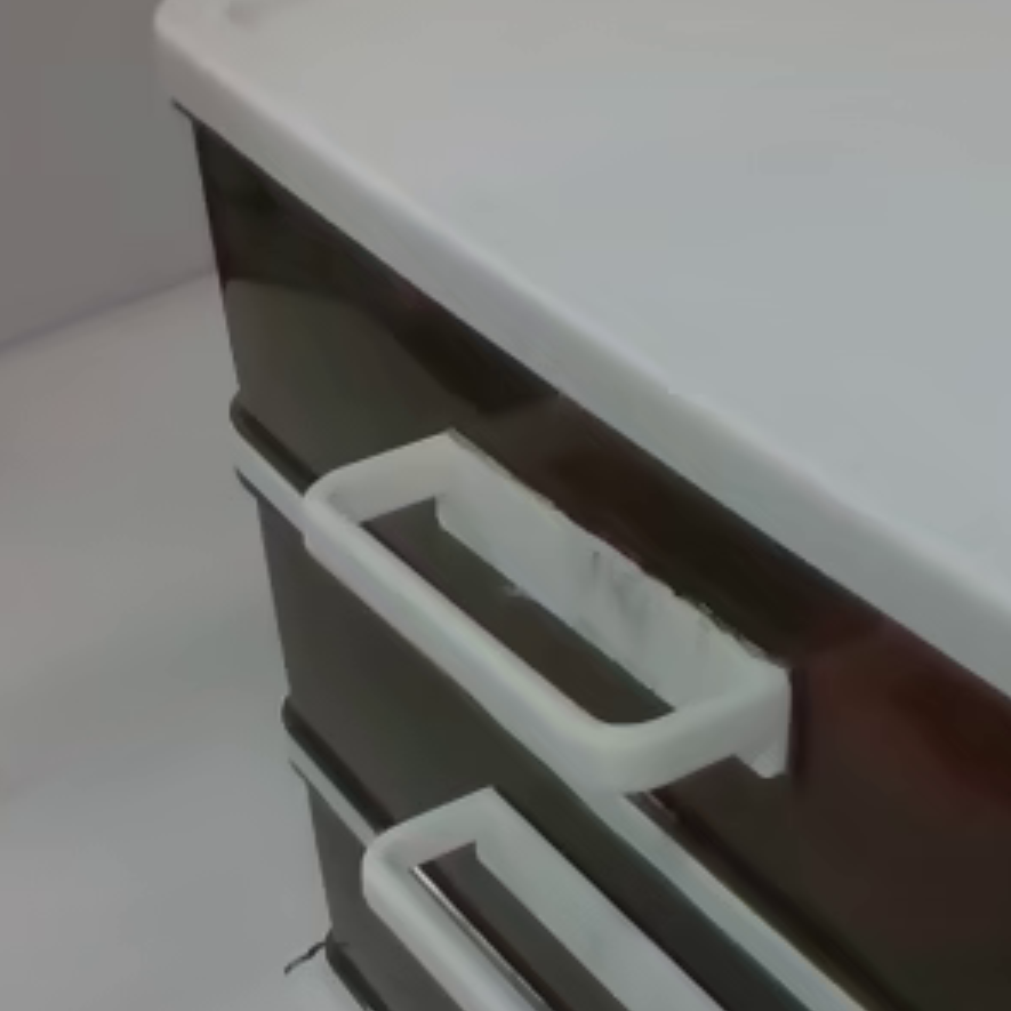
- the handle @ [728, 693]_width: 1.4in
